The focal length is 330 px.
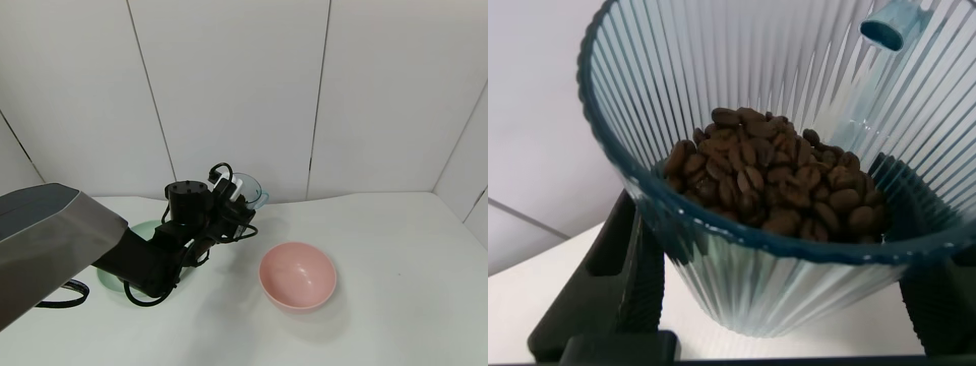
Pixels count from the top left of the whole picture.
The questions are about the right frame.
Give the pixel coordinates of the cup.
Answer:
(782,274)

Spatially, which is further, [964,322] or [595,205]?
[595,205]

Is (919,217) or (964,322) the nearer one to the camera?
(964,322)

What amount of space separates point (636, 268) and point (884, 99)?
0.306ft

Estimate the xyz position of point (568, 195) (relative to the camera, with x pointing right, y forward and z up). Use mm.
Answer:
(-157, 323, -12)

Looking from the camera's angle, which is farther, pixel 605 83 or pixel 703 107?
pixel 703 107

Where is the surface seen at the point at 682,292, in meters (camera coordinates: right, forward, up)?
(-0.036, 0.242, -0.080)

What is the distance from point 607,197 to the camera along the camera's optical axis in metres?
0.34

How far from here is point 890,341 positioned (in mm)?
179

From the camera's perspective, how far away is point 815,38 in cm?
11.5

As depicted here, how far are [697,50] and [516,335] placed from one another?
298 mm

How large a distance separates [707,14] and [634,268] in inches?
3.22

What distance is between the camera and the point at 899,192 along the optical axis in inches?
4.00

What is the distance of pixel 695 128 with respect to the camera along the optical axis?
0.411 ft

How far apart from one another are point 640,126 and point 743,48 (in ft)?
0.17

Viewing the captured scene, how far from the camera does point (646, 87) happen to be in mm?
97

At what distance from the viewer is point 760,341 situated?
0.674ft

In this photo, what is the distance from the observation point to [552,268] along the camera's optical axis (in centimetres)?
30.5
